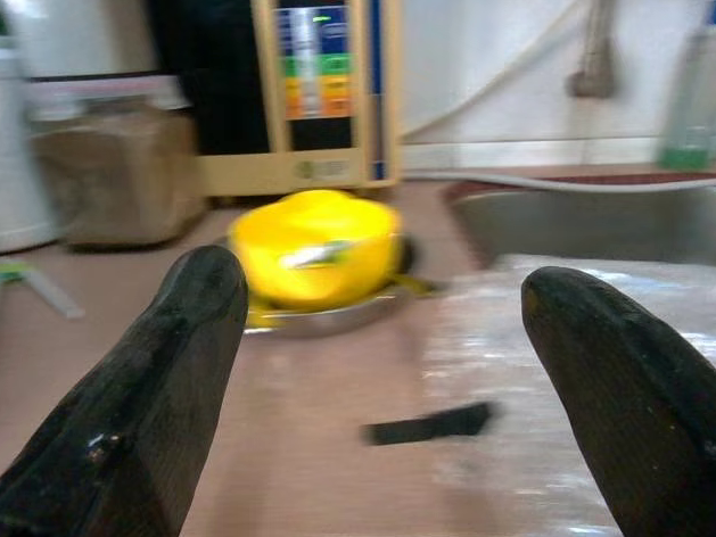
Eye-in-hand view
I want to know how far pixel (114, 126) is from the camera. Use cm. 36.6
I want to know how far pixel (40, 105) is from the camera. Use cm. 36.1
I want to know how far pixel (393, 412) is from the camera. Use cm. 22.2
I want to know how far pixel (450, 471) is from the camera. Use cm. 18.8
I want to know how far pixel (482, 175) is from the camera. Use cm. 57.9
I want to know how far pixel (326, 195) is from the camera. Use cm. 35.3
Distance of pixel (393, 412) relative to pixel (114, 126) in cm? 31.4
